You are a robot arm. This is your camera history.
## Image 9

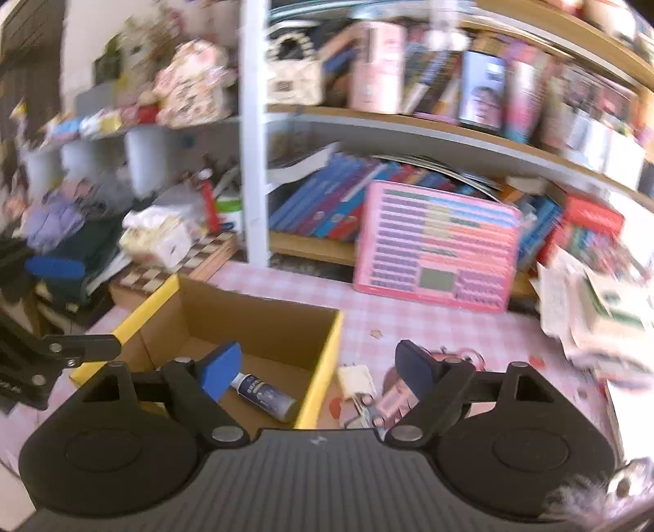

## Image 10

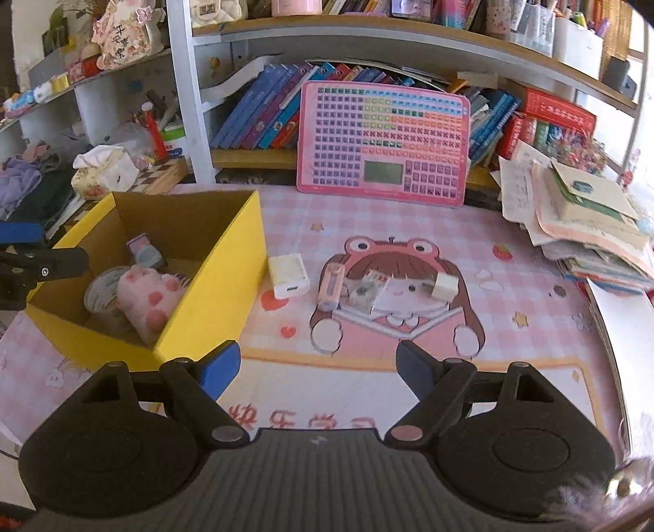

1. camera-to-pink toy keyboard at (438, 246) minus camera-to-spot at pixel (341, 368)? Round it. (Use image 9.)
15cm
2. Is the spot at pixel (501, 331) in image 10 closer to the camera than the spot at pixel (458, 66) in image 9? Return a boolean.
true
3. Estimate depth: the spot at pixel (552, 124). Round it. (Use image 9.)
40cm
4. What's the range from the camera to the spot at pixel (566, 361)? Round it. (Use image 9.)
41cm
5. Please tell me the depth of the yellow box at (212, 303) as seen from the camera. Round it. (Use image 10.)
26cm
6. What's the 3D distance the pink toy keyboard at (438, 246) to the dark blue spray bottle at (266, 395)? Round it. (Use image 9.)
41cm
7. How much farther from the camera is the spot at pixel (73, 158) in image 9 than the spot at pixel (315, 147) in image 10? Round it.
26cm
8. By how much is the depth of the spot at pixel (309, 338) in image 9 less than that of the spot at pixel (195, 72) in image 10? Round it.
8cm
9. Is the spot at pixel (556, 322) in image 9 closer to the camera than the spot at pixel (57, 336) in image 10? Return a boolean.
false
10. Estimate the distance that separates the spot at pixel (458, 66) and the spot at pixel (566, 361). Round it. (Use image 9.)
59cm
